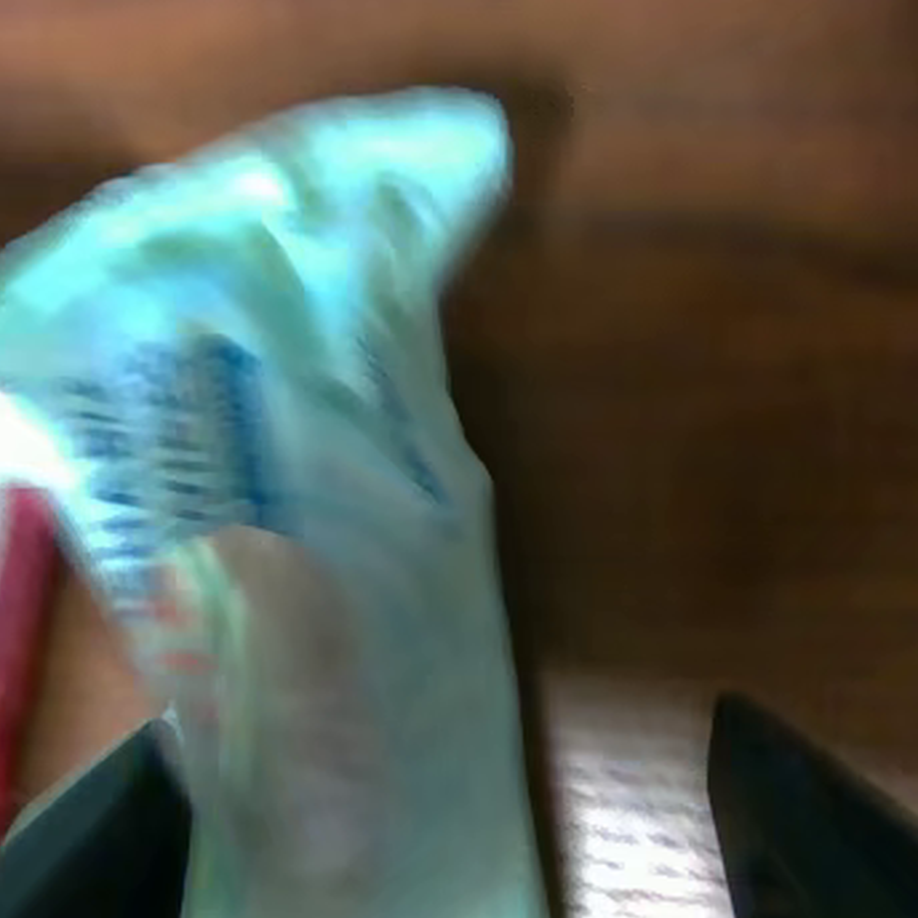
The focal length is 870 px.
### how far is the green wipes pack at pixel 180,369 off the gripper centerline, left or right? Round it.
0.02 metres to the left to line up with the green wipes pack at pixel 180,369.

